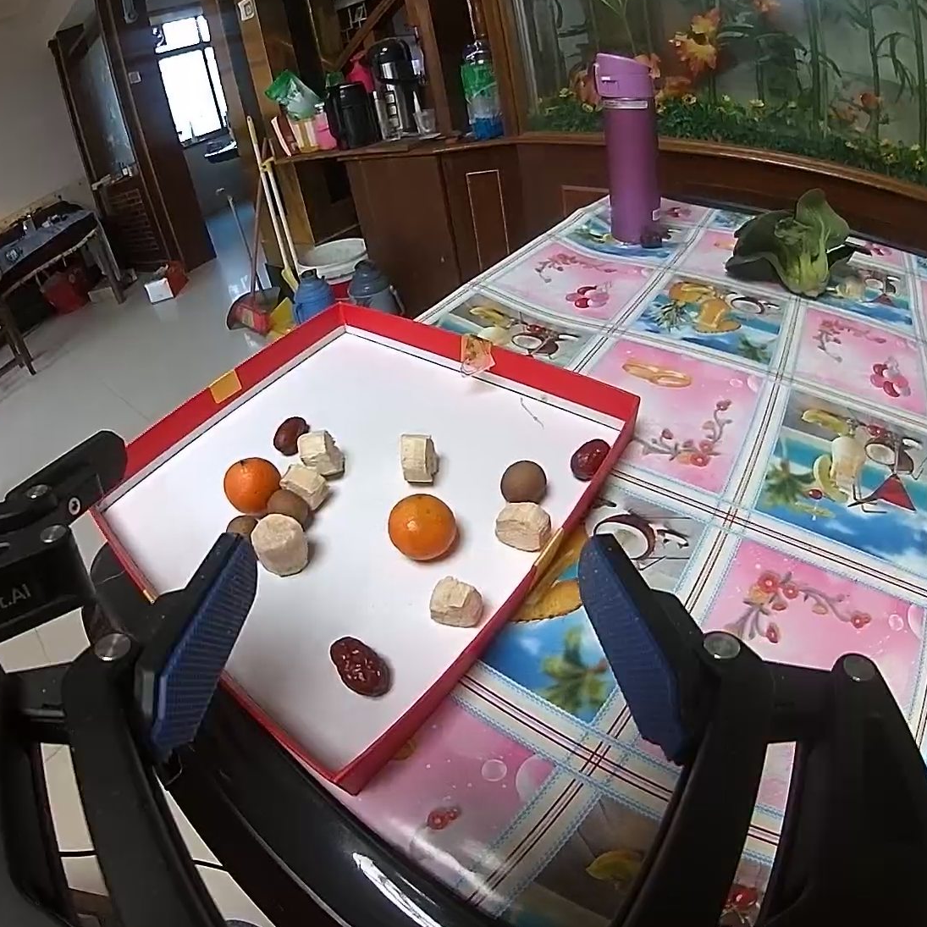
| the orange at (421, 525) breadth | 3.3 cm |
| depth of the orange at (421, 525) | 23.9 cm |
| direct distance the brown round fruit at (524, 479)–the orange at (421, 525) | 6.1 cm |
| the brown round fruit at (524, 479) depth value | 26.3 cm |
